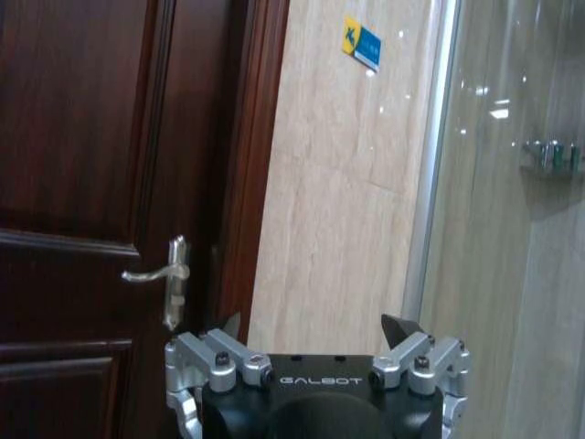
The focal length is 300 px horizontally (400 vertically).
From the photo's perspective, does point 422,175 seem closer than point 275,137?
No

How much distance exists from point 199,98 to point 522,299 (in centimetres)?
82.9

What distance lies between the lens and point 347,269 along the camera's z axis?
2.445ft

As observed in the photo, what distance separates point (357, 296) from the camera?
768 mm

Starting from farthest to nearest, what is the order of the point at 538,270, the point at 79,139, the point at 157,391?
the point at 538,270, the point at 157,391, the point at 79,139

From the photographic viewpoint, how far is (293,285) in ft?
2.19

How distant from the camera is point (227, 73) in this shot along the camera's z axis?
0.63 metres

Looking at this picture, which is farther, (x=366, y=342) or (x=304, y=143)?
(x=366, y=342)

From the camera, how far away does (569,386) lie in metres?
0.62

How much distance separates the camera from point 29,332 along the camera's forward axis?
1.689 feet

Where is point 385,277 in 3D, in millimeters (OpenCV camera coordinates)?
(248, 109, 817)

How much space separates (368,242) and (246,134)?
0.38m

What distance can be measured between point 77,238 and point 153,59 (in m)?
0.29

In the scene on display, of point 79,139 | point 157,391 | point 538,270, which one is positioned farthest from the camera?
point 538,270

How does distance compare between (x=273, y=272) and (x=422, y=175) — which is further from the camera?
(x=422, y=175)

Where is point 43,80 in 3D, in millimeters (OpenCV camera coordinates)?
(-418, -180, 505)

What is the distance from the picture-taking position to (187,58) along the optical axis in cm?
61.5

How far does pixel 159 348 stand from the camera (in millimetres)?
618

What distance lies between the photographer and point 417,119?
84.9cm

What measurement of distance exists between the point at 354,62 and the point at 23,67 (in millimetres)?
633

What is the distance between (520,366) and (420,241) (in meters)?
0.31

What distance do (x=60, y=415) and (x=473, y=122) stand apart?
1.04 metres

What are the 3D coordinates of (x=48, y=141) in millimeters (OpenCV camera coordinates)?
(-416, -105, 513)
